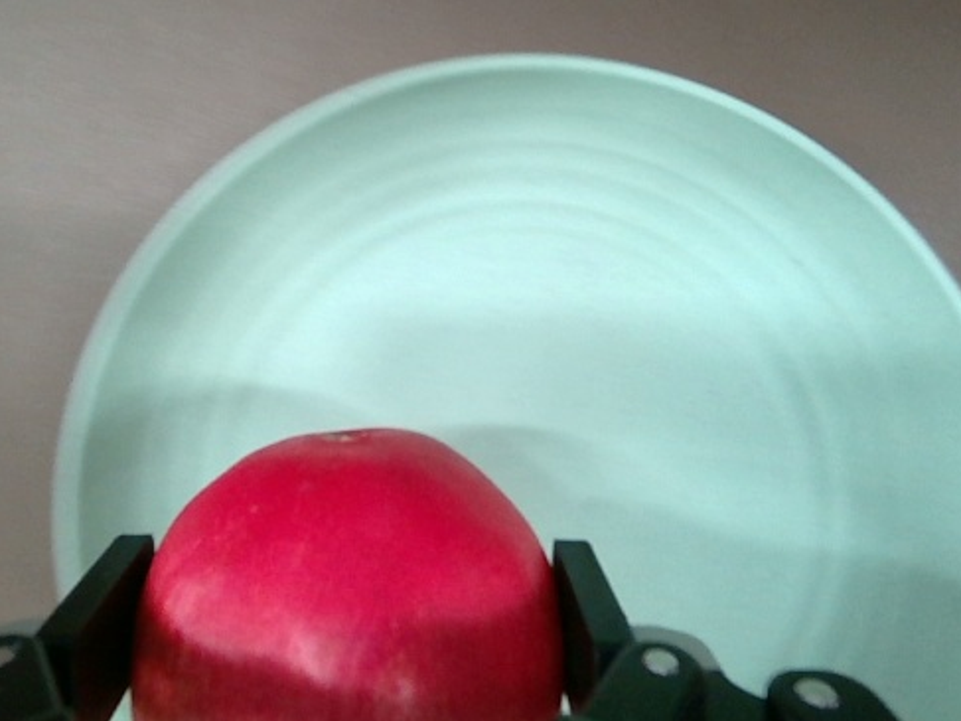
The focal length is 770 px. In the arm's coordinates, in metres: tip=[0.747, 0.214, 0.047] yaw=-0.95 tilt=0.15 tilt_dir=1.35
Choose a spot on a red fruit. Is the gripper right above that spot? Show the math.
Red fruit: at (350, 599)
Going straight down, the gripper lands at: (359, 563)
Offset right in the image: about 0.006 m
Offset up in the image: about 0.012 m, ignoring height (the point only appears below the landing spot because of the viewpoint)
Image right, in the arm's axes = (cos(yaw), sin(yaw)) = (cos(-0.95), sin(-0.95)) = (0.582, -0.813)
Image up, in the arm's axes = (-sin(yaw), cos(yaw)) = (0.813, 0.582)
Move = offset right * image right + offset up * image up = 0.006 * (0.582, -0.813) + 0.012 * (0.813, 0.582) = (0.013, 0.002) m
New position = tip + move = (0.747, 0.214) + (0.013, 0.002) = (0.760, 0.216) m
Length of the move = sqrt(0.013^2 + 0.002^2) = 0.013 m
Lined up (within 0.02 m)? 0.013 < 0.02, so yes
